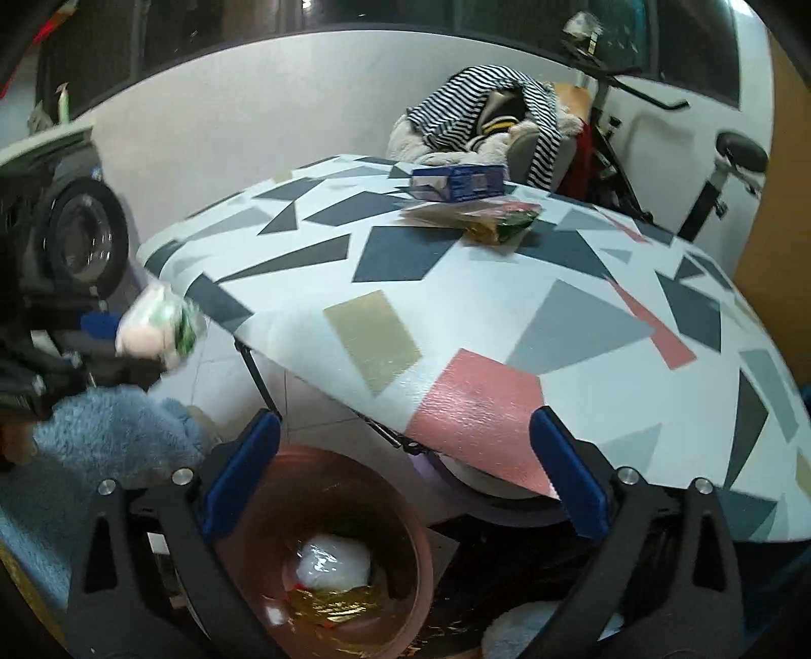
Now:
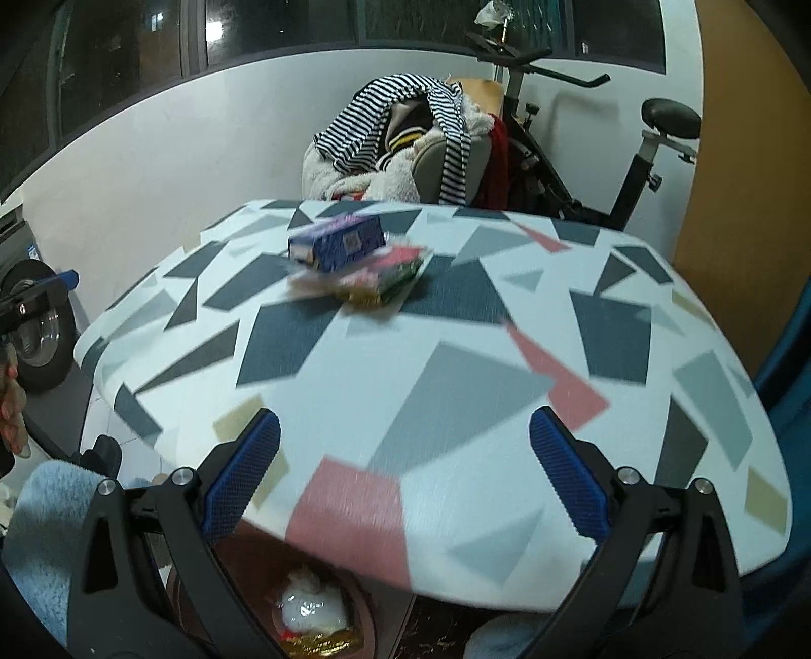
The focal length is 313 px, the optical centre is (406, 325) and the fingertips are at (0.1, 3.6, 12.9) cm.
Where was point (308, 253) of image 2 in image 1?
[439, 180]
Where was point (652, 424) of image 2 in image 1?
[727, 382]
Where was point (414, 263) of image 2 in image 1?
[531, 214]
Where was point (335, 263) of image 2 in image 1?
[463, 194]
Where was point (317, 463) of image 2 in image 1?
[453, 354]
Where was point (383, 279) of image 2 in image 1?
[508, 217]
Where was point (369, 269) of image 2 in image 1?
[491, 209]
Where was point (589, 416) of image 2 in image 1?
[682, 361]
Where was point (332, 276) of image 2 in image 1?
[456, 208]
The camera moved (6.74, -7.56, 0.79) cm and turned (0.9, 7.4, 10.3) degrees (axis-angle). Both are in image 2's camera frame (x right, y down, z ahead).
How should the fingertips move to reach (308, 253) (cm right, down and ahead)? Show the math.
Match in image 1: (439, 180)
Lens distortion: too large to triangulate
Depth by eye: about 30.6 cm
Right of the camera: about -10.0 cm
Down from the camera: about -7.4 cm
From the fingertips = (right, down, depth) - fingertips = (-10.0, -7.4, 30.6) - (0.1, 3.6, 12.9) = (-10.1, -11.0, 17.7) cm
Would the fingertips close on that exact spot? no
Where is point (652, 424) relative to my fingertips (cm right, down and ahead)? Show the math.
Match in image 1: (727, 382)
Lens distortion: too large to triangulate
Depth by eye: about 18.4 cm
Right of the camera: about 19.8 cm
Down from the camera: about 8.0 cm
From the fingertips = (right, down, depth) - fingertips = (19.8, 8.0, 18.4) - (0.1, 3.6, 12.9) = (19.7, 4.4, 5.5) cm
Would the fingertips close on that exact spot? no
